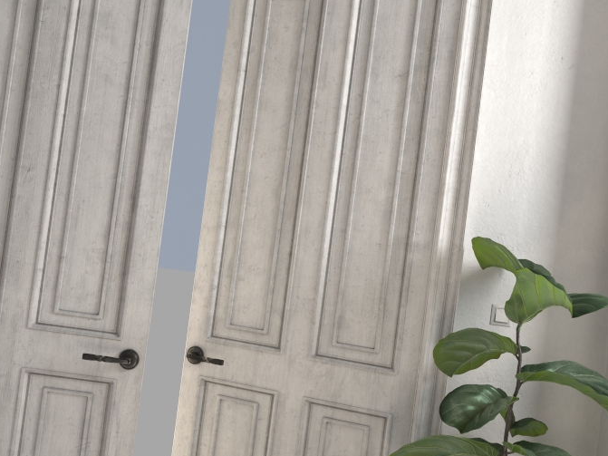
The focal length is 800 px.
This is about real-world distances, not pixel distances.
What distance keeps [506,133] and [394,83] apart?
493mm

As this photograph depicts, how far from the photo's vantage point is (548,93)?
325cm

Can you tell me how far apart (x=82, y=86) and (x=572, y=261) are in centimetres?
206

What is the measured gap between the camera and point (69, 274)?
3161 mm

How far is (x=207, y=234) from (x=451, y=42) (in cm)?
131

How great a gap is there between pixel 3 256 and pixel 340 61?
1603mm

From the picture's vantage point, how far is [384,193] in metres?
3.32

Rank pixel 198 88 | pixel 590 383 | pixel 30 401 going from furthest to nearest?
pixel 198 88, pixel 30 401, pixel 590 383

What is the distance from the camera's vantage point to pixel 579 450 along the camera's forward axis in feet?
10.5

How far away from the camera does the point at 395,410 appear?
321 centimetres

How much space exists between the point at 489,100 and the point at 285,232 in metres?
0.99

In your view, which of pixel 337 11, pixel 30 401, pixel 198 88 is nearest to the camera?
pixel 30 401

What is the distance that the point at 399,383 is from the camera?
321 centimetres

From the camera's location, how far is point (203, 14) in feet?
138

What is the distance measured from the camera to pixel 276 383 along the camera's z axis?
11.1 feet

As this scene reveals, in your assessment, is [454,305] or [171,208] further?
[171,208]

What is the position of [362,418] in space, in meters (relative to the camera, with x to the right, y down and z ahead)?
(0.24, 0.77, 3.27)

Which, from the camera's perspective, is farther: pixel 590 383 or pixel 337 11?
pixel 337 11

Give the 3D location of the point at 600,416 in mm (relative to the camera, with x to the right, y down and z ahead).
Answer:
(1149, 733, 3206)

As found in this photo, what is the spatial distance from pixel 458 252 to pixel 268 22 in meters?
1.32

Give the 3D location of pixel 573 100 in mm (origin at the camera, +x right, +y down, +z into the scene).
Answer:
(1058, -504, 3248)

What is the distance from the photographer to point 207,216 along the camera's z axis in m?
3.56
